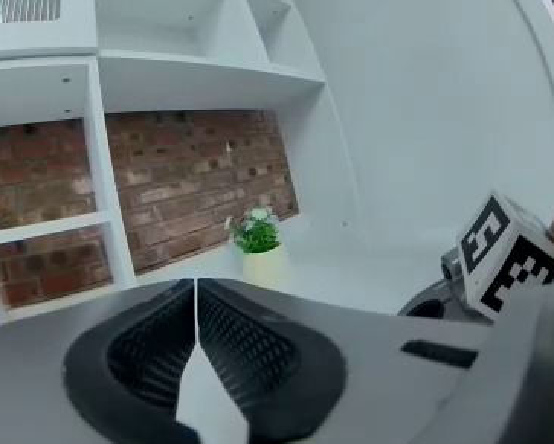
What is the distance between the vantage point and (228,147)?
0.789m

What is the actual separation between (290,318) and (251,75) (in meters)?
0.556

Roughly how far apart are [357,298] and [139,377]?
1.487ft

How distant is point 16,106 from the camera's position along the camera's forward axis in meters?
0.193

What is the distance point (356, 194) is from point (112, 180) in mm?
724

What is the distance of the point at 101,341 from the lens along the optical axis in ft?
0.177

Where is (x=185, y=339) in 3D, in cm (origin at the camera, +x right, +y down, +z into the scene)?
(-3.9, 5.8, 10.2)

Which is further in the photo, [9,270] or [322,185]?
[322,185]

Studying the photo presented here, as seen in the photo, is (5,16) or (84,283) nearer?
(5,16)

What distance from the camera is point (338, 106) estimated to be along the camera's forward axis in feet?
2.374

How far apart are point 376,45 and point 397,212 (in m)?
0.504

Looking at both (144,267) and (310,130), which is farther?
(310,130)

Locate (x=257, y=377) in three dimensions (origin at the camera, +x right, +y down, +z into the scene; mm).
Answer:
(-4, 57, 82)

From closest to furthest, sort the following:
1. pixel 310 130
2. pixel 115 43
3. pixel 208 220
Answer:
pixel 115 43
pixel 208 220
pixel 310 130

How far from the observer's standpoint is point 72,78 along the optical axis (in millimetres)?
213

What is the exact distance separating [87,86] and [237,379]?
39.7cm

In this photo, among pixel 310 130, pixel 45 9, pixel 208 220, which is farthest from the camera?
pixel 310 130

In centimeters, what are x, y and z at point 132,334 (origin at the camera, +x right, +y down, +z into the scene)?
(-4.3, 4.0, 6.4)

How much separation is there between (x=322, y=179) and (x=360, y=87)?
0.328m

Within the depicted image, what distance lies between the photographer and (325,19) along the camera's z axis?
0.622 meters

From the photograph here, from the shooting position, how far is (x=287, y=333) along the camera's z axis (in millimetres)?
74

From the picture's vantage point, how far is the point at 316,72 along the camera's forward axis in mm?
693

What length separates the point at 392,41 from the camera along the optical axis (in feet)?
1.857
